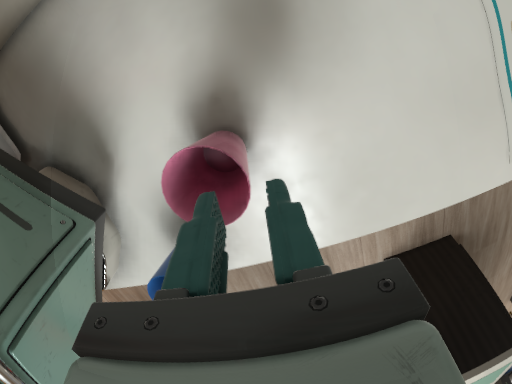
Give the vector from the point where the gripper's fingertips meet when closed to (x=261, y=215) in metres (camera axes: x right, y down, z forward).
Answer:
(0.012, 0.017, 0.130)

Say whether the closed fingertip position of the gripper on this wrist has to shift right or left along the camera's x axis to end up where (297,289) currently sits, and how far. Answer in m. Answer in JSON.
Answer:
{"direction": "right", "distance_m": 0.017}

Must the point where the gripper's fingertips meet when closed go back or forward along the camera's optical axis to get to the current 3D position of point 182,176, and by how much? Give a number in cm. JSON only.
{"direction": "forward", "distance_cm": 5.9}

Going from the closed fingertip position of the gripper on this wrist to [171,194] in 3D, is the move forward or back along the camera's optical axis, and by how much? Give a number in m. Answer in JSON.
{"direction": "forward", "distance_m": 0.041}

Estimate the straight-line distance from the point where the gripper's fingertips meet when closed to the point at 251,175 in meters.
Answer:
0.112

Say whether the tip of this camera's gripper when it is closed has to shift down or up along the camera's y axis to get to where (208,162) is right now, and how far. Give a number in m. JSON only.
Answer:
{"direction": "up", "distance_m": 0.038}

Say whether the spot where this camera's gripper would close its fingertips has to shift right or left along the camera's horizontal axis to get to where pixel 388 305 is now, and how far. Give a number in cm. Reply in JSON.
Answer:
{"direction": "right", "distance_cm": 3.7}

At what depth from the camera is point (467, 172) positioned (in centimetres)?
23.9

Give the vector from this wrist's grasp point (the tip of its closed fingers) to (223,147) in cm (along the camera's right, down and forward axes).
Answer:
(-1.6, -3.9, 2.2)

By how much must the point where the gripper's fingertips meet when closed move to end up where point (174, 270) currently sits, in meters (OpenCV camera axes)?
(-0.024, 0.021, -0.062)

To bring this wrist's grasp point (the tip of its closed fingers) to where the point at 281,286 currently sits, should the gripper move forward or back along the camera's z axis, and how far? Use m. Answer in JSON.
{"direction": "back", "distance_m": 0.089}

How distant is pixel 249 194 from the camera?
18.1 cm

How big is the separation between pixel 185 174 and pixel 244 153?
5.4 centimetres

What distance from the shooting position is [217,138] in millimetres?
196

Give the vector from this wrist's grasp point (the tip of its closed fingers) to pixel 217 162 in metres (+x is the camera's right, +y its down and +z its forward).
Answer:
(-0.032, -0.038, 0.104)

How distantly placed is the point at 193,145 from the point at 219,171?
0.093 metres

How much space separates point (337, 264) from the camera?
56.34 inches

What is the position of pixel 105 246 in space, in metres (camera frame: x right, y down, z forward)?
(-0.184, 0.067, 0.279)

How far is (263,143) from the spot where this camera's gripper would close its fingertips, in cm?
10.8

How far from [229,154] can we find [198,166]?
8.2 cm
